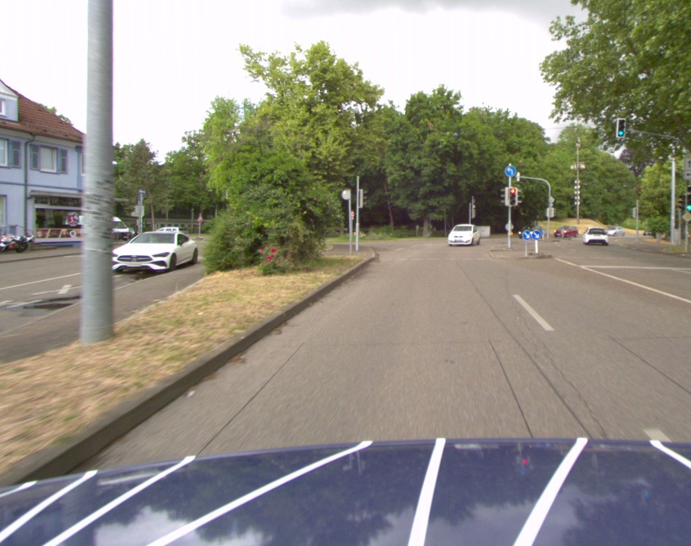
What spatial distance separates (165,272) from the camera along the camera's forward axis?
54.8 feet

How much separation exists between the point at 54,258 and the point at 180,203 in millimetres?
57555

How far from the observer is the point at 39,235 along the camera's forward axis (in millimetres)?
31330

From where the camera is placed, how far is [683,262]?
1583cm

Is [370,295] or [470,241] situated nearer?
[370,295]

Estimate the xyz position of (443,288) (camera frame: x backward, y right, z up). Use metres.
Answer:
(-10.59, 2.58, -0.40)

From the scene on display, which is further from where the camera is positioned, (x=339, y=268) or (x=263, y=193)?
(x=339, y=268)

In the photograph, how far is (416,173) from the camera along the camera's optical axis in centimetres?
4537

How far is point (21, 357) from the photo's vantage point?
6.50 meters

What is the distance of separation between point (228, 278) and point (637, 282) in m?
11.1

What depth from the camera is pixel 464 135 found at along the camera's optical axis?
132ft

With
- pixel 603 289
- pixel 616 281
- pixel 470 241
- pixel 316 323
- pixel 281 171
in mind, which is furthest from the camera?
pixel 470 241

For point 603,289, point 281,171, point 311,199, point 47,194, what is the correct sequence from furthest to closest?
point 47,194
point 311,199
point 281,171
point 603,289

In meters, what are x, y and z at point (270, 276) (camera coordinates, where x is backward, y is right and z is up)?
(-11.67, -1.78, -0.06)

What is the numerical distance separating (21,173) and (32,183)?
30.8 inches

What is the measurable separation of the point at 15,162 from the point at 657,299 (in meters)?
34.7

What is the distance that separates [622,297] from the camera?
26.1 ft

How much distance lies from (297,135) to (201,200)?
61.3 meters

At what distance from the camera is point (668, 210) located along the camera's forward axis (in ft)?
124

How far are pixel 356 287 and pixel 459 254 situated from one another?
427 inches

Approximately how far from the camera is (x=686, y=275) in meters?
11.2

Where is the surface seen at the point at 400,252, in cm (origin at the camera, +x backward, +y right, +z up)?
(-2304, 322, 112)

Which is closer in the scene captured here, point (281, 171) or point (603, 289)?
point (603, 289)
